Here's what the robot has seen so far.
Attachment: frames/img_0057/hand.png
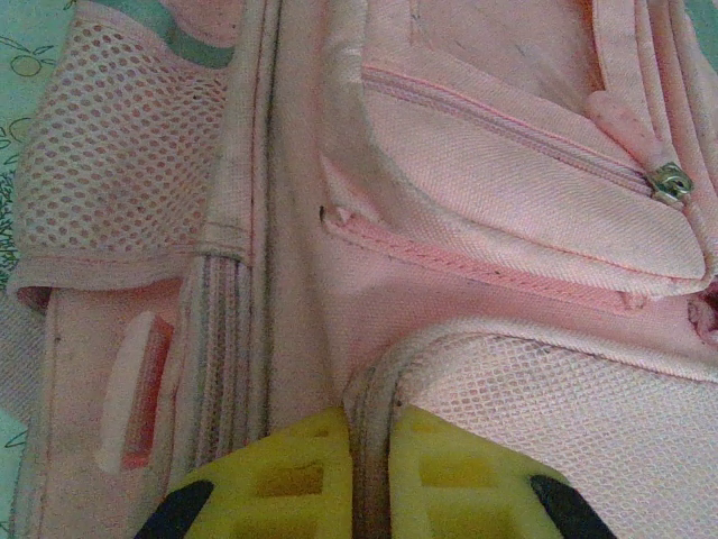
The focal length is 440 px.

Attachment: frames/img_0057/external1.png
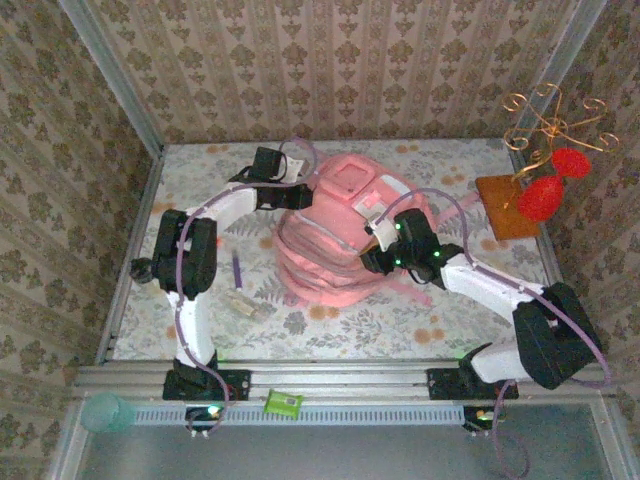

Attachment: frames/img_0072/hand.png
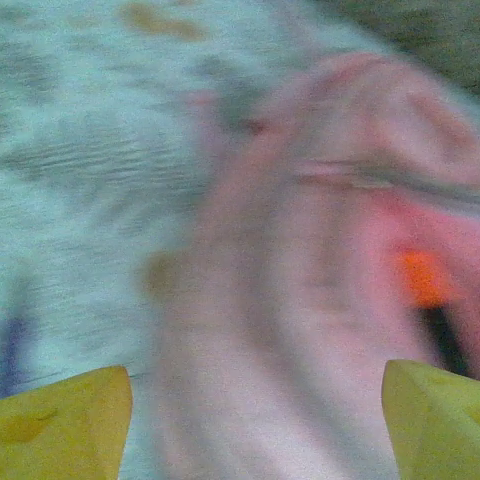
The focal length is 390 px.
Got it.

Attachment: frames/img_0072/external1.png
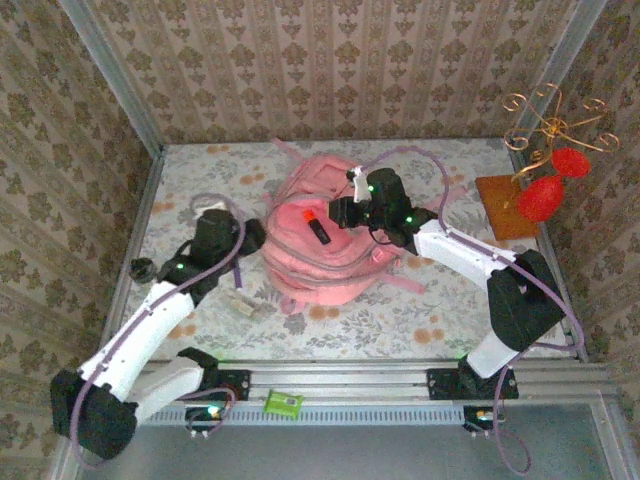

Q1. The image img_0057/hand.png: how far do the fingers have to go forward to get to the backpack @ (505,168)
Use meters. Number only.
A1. 0.035

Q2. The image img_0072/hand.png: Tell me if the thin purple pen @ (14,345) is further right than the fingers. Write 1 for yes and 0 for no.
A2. 0

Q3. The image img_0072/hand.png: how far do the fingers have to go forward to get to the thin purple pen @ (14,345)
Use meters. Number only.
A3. 0.107

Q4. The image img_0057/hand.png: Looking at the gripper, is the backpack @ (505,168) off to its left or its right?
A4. right

